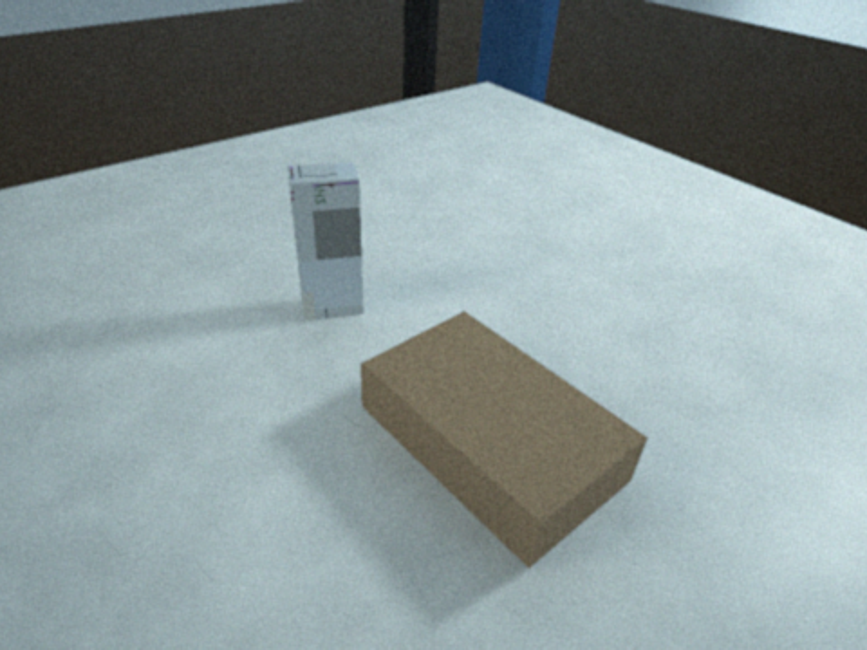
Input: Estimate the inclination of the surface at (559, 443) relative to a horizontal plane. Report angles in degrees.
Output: About 0°.
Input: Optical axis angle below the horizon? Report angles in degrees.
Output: About 38°.
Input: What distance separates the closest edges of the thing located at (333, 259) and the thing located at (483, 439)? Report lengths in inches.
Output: About 3 in.
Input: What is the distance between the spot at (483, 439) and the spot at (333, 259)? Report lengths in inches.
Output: About 7 in.
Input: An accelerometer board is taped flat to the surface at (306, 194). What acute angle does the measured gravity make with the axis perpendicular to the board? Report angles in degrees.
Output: About 90°.
